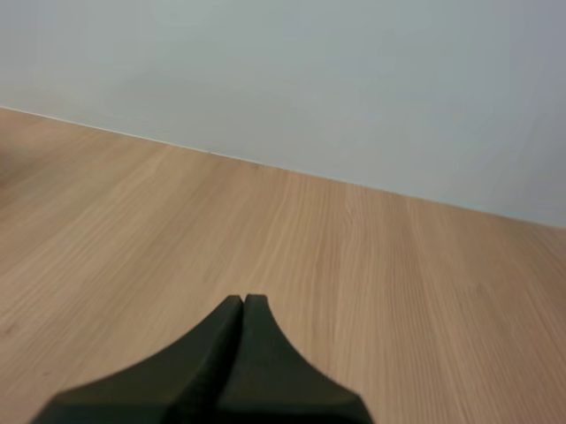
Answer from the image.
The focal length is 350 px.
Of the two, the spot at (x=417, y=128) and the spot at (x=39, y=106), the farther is the spot at (x=39, y=106).
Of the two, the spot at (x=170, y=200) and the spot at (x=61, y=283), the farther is the spot at (x=170, y=200).
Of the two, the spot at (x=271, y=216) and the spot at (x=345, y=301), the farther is the spot at (x=271, y=216).
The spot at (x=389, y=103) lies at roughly 0.41 m from the camera.
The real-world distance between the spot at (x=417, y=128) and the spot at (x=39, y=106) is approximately 0.55 m.
